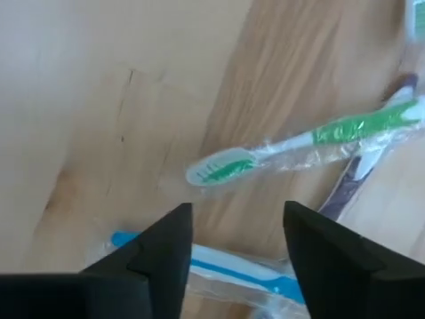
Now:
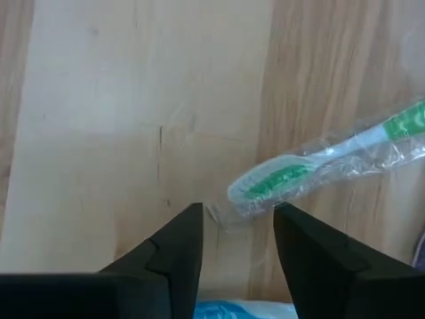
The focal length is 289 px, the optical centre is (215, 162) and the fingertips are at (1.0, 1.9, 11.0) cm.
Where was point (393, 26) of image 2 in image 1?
[336, 46]
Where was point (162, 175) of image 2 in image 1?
[123, 114]
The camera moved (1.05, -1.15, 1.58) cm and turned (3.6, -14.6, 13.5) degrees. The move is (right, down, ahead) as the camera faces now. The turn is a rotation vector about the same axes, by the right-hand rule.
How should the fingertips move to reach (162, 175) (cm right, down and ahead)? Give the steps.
Match in image 1: (123, 114)
Lens distortion: small
With the camera's turn undone = (123, 114) rotated by (-3.6, 14.6, -13.5) degrees = (193, 147)
Parallax in x = 193 − 162 = 31 px
Pixels from centre = 193 − 215 = -22 px
Depth = (focal length × move right − pixels from centre × move ahead) ÷ parallax = (289 × 1.05 − (-22) × 1.58) ÷ 31 = (303.45 − (-34.76)) ÷ 31 = 338.21 ÷ 31 = 10.9 cm
Right of the camera = (x − centre x) × depth ÷ focal length = (162 − 215) × 10.9 ÷ 289 = -2.0 cm
Down from the camera = (y − centre y) × depth ÷ focal length = (175 − 162) × 10.9 ÷ 289 = 0.5 cm
Offset = (right, down, depth) − fingertips = (-2.0, 0.5, 10.9) − (1.0, 1.9, 11.0) = (-3.0, -1.4, -0.1) cm
Between the fingers? maybe
